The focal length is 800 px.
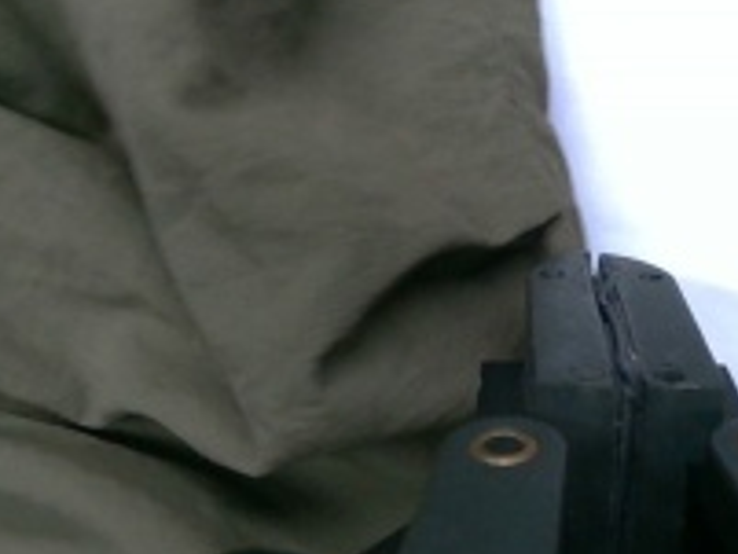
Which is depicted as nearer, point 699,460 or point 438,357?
point 699,460

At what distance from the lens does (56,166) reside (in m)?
0.139

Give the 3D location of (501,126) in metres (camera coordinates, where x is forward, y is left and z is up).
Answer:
(0.130, -0.022, 0.025)

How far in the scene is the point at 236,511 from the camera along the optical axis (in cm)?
12.4

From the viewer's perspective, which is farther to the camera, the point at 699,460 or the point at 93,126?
the point at 93,126

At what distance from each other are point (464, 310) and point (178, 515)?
0.051 m

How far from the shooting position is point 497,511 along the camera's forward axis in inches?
2.44

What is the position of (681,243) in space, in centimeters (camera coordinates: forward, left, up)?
(13.8, -5.7, 0.6)

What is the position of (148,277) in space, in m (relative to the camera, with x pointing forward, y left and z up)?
(0.133, 0.033, 0.000)

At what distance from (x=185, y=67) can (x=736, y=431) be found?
0.096m

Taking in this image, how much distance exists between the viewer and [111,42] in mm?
129

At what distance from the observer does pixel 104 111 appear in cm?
14.4

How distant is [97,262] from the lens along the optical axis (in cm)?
13.3

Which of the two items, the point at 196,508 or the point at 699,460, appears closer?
the point at 699,460

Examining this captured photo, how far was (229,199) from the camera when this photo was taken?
12.6 cm

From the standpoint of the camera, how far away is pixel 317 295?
0.122 meters

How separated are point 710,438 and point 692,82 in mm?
100

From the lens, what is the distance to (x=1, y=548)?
121 millimetres

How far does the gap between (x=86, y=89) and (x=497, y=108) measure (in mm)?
69

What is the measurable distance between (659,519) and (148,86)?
9.5 cm
